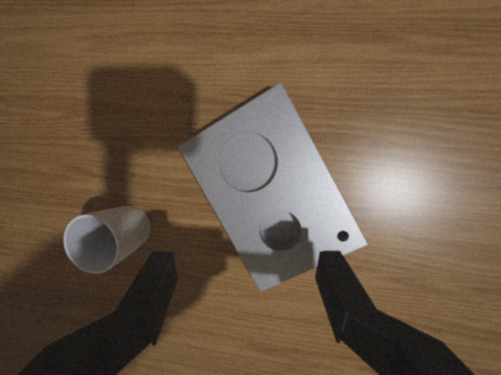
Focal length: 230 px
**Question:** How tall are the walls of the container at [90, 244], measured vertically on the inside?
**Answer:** 2.7 cm.

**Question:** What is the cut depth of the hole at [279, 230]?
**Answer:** 0.9 cm.

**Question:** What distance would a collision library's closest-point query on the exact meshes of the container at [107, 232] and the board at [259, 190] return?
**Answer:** 4.7 cm.

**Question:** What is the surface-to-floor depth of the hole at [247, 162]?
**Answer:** 0.4 cm.

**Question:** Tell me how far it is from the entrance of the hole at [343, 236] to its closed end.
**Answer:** 0.8 cm.

